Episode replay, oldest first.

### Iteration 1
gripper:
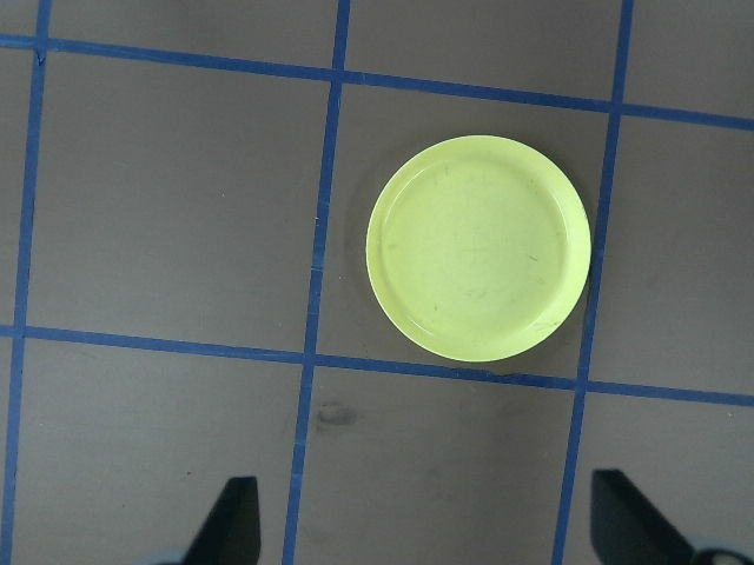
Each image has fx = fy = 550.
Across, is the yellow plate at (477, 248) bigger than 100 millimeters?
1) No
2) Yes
2

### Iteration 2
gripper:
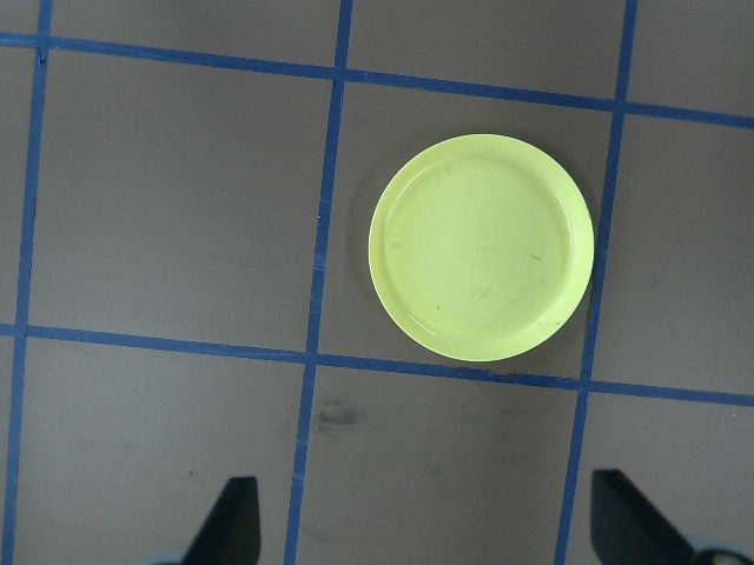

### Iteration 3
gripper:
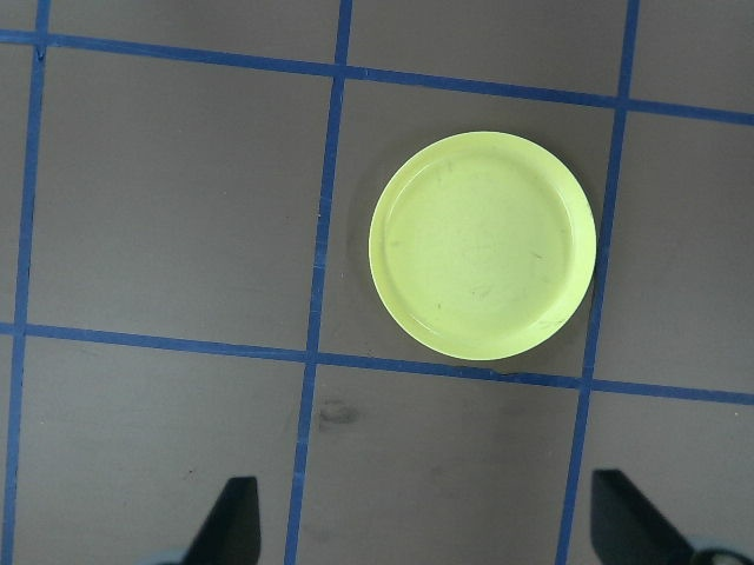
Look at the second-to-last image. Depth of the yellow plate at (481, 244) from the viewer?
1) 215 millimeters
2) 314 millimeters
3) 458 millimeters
3

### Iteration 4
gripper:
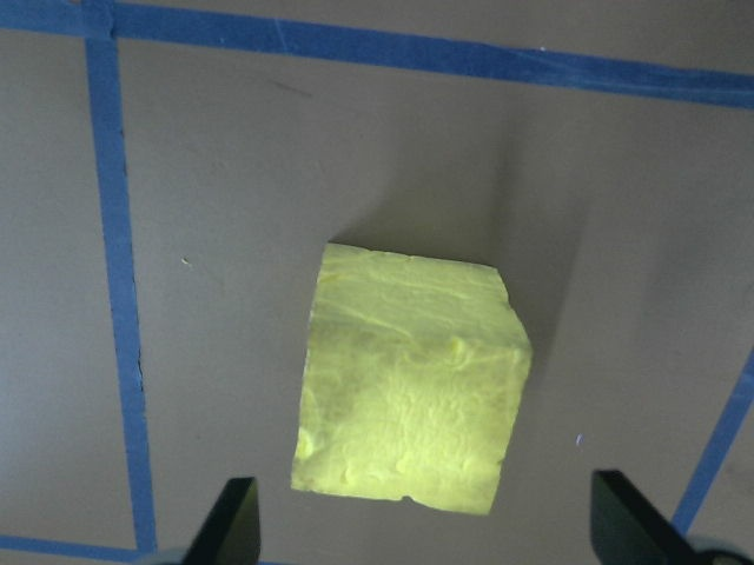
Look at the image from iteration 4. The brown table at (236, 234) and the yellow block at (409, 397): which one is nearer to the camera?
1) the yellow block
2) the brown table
1
